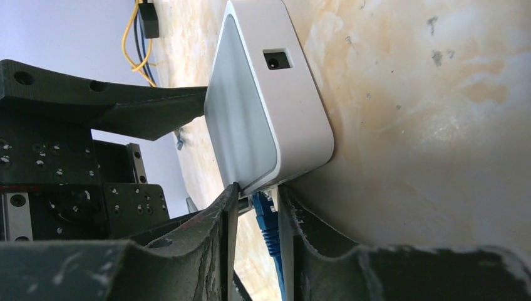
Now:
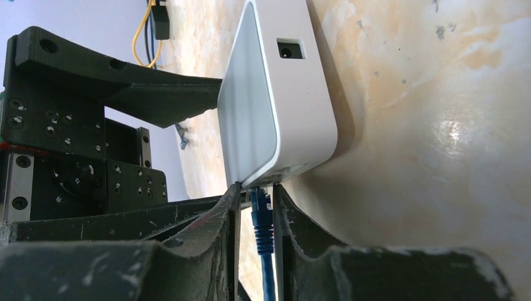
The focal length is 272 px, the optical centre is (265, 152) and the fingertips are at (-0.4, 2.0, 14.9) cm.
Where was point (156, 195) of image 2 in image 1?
[156, 210]
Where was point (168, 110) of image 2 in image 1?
[155, 124]
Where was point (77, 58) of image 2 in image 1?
[55, 85]
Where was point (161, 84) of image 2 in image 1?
[145, 101]
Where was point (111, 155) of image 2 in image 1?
[105, 177]
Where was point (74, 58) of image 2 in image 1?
[52, 86]
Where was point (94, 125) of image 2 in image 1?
[83, 151]
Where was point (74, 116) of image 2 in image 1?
[61, 145]
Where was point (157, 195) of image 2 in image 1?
[157, 209]
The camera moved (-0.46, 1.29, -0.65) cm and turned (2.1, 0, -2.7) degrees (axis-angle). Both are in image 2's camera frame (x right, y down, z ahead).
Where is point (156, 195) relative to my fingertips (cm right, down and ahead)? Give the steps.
Same point in image 1: (156, 210)
Lens distortion: small
Without the rotation = (156, 210) rotated by (-2.1, 0, 2.7) degrees = (152, 215)
Disparity in y = 215 - 195 = 20 px
Pixels from centre = 215 - 152 = 63 px
Depth = (focal length · move down - pixels from centre · move ahead) / disparity = (272 · 1.29 - 63 · (-0.65)) / 20 = (350.88 - (-40.95)) / 20 = 391.83 / 20 = 19.6 cm
Right of the camera = (x - centre x) · depth / focal length = (156 - 265) · 19.6 / 272 = -7.9 cm
Down from the camera = (y - centre y) · depth / focal length = (195 - 152) · 19.6 / 272 = 3.1 cm
From the fingertips = (right, down, depth) - fingertips = (-7.9, 3.1, 19.6) - (-0.4, 2.0, 14.9) = (-7.5, 1.1, 4.7) cm
Would closing now pinch that exact spot? no
